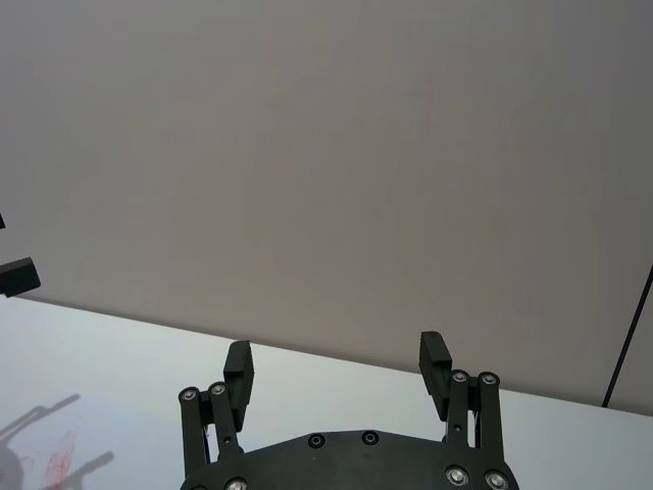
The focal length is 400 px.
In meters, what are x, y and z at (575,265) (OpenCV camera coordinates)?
(0.209, 0.017, 0.333)

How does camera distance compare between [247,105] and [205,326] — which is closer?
[247,105]

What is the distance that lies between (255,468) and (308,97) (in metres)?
0.314

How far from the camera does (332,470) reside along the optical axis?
94 millimetres

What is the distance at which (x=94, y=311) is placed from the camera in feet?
1.771

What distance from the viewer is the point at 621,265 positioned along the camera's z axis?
12.68 inches

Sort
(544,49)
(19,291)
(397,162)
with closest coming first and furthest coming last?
(19,291), (544,49), (397,162)

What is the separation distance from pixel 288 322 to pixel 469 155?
0.256m

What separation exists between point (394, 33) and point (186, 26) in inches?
7.45

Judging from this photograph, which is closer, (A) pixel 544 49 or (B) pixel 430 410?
(A) pixel 544 49

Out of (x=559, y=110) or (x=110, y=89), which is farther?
(x=110, y=89)

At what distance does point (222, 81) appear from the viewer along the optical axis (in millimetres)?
369

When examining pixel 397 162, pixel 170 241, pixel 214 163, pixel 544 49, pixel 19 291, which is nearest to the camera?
pixel 19 291

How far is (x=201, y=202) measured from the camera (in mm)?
429

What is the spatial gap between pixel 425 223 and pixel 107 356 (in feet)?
1.171

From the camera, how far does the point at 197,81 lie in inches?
14.85

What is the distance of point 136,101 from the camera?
0.406 m

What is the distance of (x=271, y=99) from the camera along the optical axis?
1.187 ft

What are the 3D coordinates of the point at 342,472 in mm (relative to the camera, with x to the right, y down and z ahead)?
(4, 53, 93)

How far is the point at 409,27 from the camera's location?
307mm

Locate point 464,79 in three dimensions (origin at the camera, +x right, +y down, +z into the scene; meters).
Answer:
(0.107, -0.128, 0.309)

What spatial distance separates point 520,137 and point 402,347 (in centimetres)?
22.8

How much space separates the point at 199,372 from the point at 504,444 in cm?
29.4
